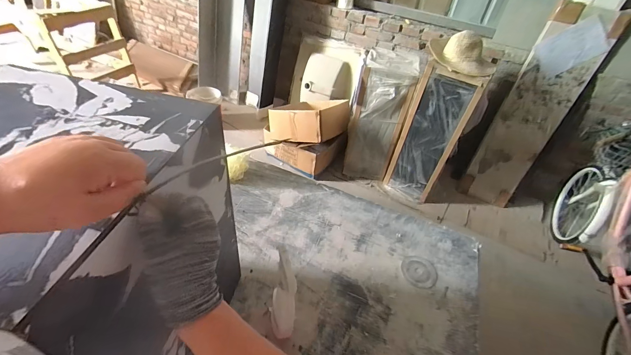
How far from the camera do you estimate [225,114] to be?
8.187 feet

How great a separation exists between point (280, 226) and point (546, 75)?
5.221 feet

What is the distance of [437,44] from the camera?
4.880ft

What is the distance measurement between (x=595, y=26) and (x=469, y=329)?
4.887ft

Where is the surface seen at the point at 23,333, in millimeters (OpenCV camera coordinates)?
(-206, 110, 208)

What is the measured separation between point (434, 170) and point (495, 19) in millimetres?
907

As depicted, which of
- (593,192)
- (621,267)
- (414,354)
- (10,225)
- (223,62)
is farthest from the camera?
(223,62)

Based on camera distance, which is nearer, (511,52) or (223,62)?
(511,52)

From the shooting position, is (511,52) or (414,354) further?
(511,52)

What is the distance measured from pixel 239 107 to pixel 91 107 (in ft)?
7.013

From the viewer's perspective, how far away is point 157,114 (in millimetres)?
405

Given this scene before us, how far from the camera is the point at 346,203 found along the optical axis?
3.217 feet

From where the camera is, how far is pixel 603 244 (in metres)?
1.384

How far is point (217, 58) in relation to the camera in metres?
2.447

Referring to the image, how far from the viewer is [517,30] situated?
1.586 metres

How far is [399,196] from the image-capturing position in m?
1.938

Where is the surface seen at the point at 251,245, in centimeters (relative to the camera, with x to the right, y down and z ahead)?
(-18.3, 19.5, 84.5)

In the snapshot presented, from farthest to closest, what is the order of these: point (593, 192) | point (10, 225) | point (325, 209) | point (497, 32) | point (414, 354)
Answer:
point (497, 32) > point (593, 192) > point (325, 209) > point (414, 354) > point (10, 225)

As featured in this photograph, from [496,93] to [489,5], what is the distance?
1.606 ft

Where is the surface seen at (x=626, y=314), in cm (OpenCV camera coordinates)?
(132.8, 58.5, 125.9)

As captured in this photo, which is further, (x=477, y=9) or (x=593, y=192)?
(x=477, y=9)

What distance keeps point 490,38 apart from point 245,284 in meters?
1.860

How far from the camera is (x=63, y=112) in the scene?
0.386 meters
